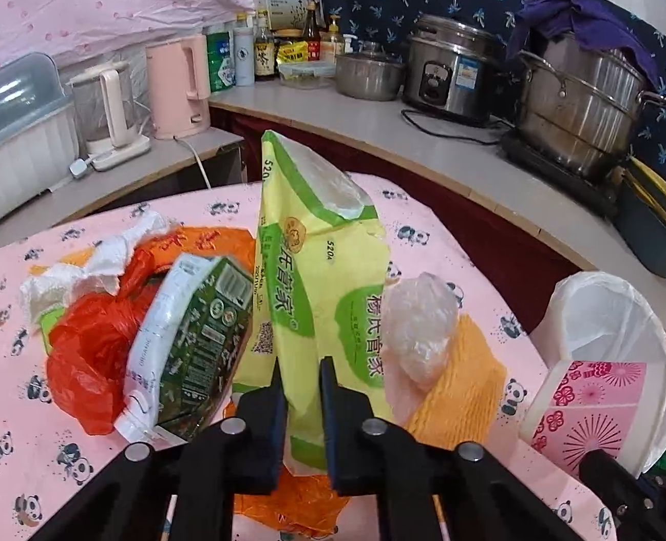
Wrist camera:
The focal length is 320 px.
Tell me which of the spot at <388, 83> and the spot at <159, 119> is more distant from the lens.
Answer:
Of the spot at <388, 83> and the spot at <159, 119>, the more distant from the viewpoint is the spot at <388, 83>.
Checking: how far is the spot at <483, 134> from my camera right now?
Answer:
From where the picture was taken, the spot at <483, 134> is about 25.4 inches away.
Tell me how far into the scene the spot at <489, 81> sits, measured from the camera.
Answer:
The spot at <489, 81> lies at roughly 23.6 inches from the camera.
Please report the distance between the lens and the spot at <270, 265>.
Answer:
The z-distance from the camera to the spot at <270, 265> is 4.6 inches.
